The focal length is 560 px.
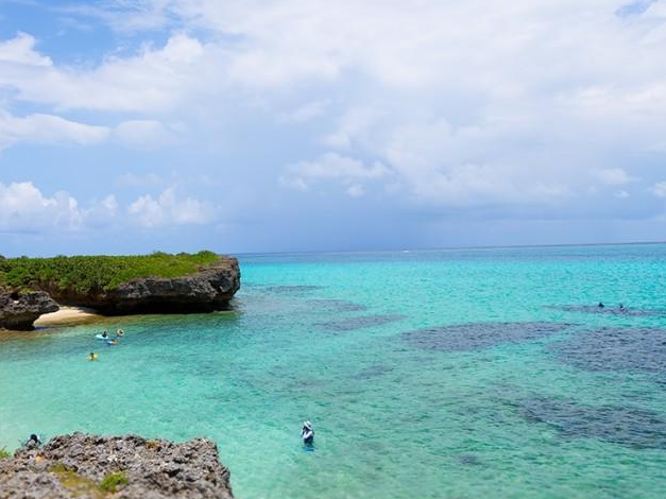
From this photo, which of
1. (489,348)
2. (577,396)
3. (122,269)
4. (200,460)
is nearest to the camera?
(200,460)

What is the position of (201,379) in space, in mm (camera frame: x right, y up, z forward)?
(-6799, -6687, 28275)

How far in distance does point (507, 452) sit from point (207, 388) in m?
14.2

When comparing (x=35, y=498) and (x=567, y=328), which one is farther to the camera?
(x=567, y=328)

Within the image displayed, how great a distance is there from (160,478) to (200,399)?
13.3 m

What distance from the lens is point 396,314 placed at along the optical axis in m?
51.8

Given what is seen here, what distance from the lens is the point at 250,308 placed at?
190ft

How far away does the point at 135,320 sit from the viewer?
49.3 meters

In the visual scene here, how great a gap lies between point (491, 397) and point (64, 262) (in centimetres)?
4635

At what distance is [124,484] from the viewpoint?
11.4 metres

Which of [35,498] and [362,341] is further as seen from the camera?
[362,341]

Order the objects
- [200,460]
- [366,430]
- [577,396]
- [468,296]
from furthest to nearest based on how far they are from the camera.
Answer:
[468,296], [577,396], [366,430], [200,460]

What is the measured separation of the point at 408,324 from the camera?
45569 millimetres

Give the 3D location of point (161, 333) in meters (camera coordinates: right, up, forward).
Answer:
(-13.27, -6.57, 42.25)

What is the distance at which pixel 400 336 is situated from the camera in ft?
132

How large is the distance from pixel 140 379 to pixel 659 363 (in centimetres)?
2612

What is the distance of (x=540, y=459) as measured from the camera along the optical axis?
17555mm

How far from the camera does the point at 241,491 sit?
15.5m

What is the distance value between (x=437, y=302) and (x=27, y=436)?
48512 mm

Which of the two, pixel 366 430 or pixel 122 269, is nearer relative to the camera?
pixel 366 430

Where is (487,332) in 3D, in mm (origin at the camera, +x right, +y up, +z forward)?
(10493, -5827, 40904)

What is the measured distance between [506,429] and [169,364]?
1922 cm

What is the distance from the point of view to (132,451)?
12962mm
